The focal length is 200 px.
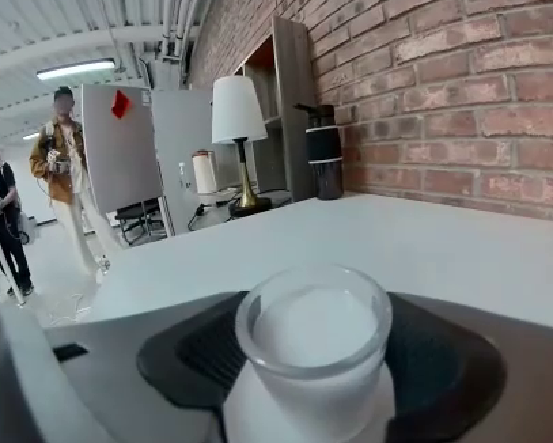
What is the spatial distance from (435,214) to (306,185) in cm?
39.0

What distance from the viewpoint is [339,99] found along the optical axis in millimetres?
506

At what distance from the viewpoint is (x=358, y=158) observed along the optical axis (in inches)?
20.30

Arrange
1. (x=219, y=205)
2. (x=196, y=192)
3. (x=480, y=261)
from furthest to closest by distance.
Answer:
1. (x=196, y=192)
2. (x=219, y=205)
3. (x=480, y=261)

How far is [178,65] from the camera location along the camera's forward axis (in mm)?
2714

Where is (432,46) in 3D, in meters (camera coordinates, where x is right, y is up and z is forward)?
(0.293, 0.335, 0.242)

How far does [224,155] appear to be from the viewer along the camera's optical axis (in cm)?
141.4

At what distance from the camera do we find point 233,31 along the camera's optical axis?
3.377 ft

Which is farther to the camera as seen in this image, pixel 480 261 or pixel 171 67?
pixel 171 67

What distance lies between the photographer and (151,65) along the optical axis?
2.702 m

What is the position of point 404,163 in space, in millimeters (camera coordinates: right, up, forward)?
(288, 127, 398)

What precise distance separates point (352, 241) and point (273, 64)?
0.786 m

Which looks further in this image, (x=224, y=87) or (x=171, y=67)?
(x=171, y=67)

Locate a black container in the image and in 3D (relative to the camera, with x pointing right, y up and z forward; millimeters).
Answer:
(322, 155), at (111, 161, 476)

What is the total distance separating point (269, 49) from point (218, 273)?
2.367ft

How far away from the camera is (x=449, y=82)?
0.248m

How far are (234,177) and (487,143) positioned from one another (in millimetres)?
1372

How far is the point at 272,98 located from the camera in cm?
76.6

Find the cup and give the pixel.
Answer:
[315,356]
